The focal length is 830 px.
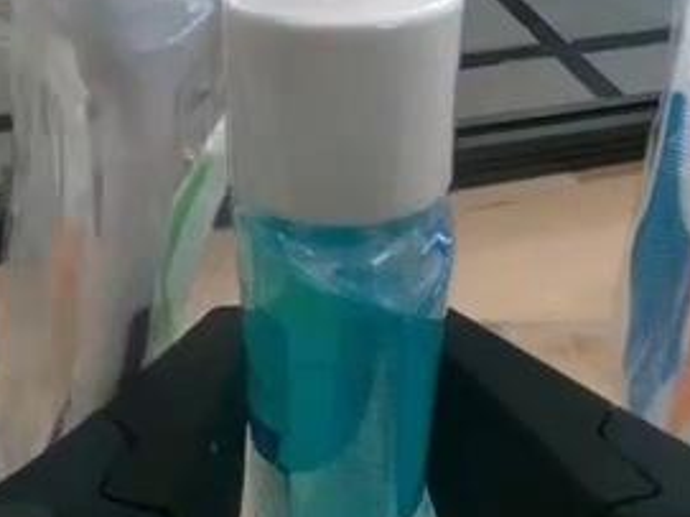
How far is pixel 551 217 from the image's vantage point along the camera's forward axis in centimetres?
31.3

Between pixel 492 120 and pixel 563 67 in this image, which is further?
pixel 563 67

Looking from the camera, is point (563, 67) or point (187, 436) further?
point (563, 67)

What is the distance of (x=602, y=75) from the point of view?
6.879 ft

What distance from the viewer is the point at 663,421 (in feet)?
0.506

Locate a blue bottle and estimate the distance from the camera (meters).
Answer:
[337, 339], 0.079 meters

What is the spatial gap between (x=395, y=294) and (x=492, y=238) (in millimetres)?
229

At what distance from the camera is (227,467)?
82mm

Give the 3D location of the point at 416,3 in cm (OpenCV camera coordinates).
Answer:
(0.6, -2.1, 6.8)

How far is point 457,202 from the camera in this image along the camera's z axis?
1.037 ft

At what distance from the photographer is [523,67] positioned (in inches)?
82.16

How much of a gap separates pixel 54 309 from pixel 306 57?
7.7cm

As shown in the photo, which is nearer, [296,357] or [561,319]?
[296,357]

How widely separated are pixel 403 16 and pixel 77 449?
44mm

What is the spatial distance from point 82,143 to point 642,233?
10.2cm

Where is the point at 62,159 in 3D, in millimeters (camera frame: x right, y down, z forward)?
(-42, -15, 118)

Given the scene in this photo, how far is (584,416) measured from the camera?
77mm

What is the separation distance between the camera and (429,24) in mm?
68
